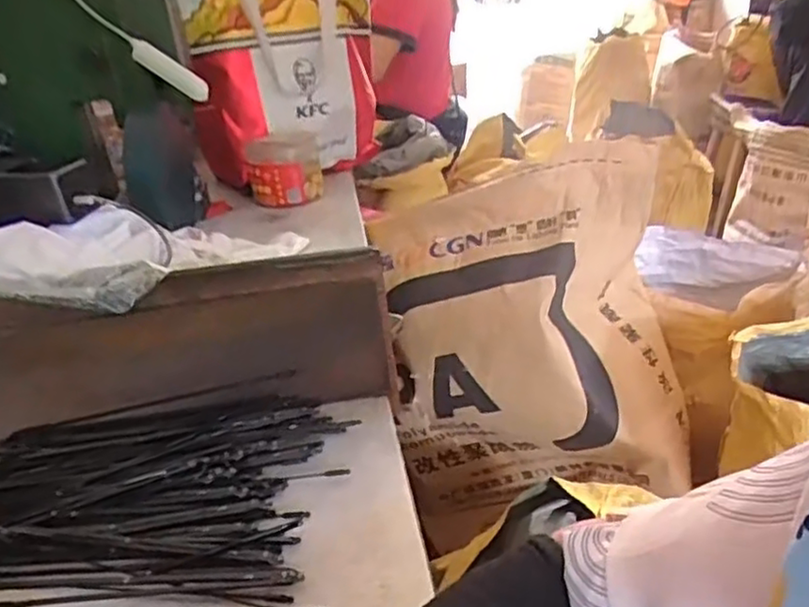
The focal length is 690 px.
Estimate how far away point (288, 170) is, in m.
0.87
